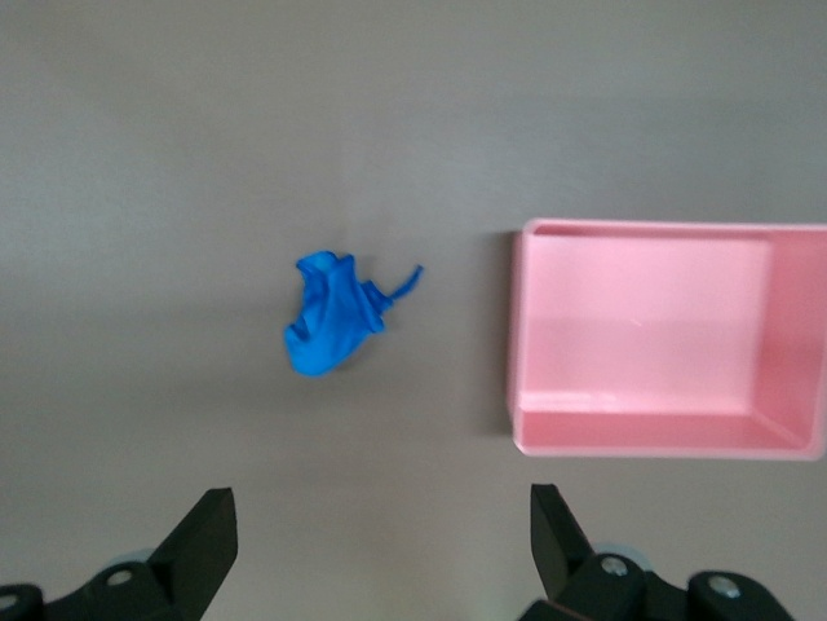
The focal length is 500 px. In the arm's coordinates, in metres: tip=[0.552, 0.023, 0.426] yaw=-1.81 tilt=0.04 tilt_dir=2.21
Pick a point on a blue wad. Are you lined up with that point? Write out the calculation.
Blue wad: pixel (331, 331)
Going straight down, the gripper lands at: (412, 309)
Gap right in the image ≈ -0.091 m
Gap up in the image ≈ -0.019 m
Image right, in the arm's axes = (cos(yaw), sin(yaw)) = (cos(-1.81), sin(-1.81)) = (-0.237, -0.972)
Image up, in the arm's axes = (-sin(yaw), cos(yaw)) = (0.972, -0.237)
Move = gap right × image right + gap up × image up = -0.091 × (-0.237, -0.972) + (-0.019) × (0.972, -0.237) = (0.003, 0.093) m
Target = tip + move = (0.552, 0.023) + (0.003, 0.093) = (0.555, 0.116) m
Length of the move = √(0.003² + 0.093²) = 0.093 m
Lined up (within 0.02 m)? 0.093 ≥ 0.02, so no
